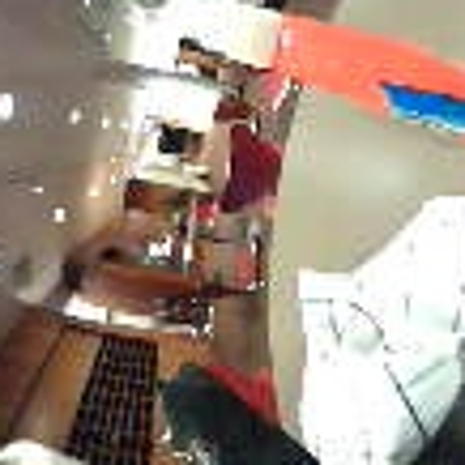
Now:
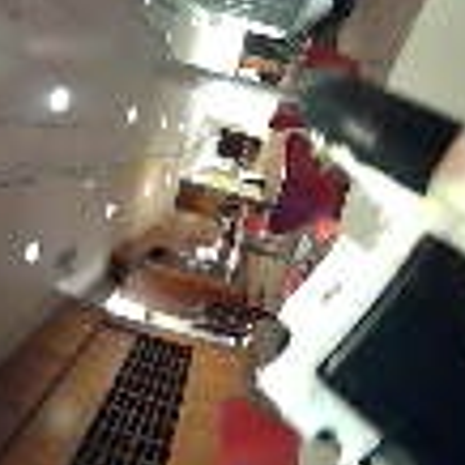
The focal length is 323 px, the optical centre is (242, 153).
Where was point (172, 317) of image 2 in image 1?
[133, 315]
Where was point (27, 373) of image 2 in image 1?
[1, 384]
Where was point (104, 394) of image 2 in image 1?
[79, 395]
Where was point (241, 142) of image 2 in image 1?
[183, 138]
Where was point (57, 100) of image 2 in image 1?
[5, 107]
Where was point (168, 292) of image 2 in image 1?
[126, 291]
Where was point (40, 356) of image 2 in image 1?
[9, 367]
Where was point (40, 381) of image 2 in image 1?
[14, 392]
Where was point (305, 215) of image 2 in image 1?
[252, 197]
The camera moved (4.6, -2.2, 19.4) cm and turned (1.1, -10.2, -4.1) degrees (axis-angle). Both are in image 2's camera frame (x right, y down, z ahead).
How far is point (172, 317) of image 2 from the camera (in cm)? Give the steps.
Match in image 1: (133, 315)
Lens distortion: too large to triangulate
Depth by eye ≈ 496.2 cm
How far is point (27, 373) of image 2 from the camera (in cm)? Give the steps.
Match in image 1: (1, 384)
Lens distortion: too large to triangulate
Depth by eye ≈ 279.0 cm
